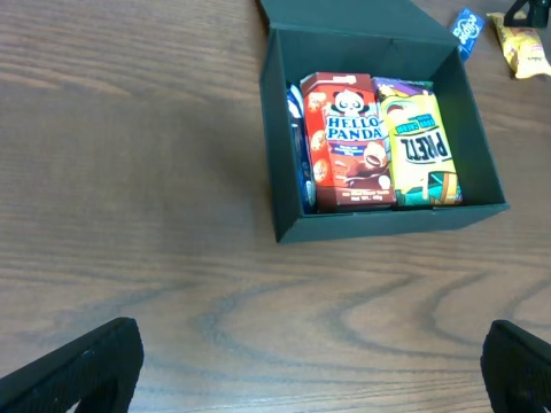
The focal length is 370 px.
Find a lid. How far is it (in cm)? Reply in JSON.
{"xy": [373, 17], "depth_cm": 39.0}
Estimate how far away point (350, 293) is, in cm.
35.3
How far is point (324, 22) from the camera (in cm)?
35.3
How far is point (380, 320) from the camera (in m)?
0.35
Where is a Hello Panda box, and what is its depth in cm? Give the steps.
Pixel: (346, 137)
Opposite edges: (307, 144), (387, 136)
Span in pixels = √((387 − 307)² + (144 − 136)²) = 80 px
Physical span ≈ 7.8 cm
Depth = focal length × physical span / span in pixels = 370 × 7.8 / 80 = 36.1 cm
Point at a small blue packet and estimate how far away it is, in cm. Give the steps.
Pixel: (468, 24)
Opposite edges: (451, 28), (476, 40)
Span in pixels = √((476 − 451)² + (40 − 28)²) = 28 px
Physical span ≈ 3.7 cm
Depth = focal length × physical span / span in pixels = 370 × 3.7 / 28 = 48.9 cm
